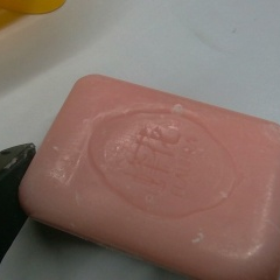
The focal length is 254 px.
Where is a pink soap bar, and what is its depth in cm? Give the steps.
Location: (162, 175)
Edges: (141, 258), (186, 99)
Apparent size = √((186 − 141)² + (258 − 99)²) = 165 px
Actual size ≈ 5.0 cm
Distance from the camera = focal length × actual size / apparent size = 254 × 5.0 / 165 = 7.7 cm
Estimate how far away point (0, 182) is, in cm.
6.5
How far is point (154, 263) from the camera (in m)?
0.069
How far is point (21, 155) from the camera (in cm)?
7.6
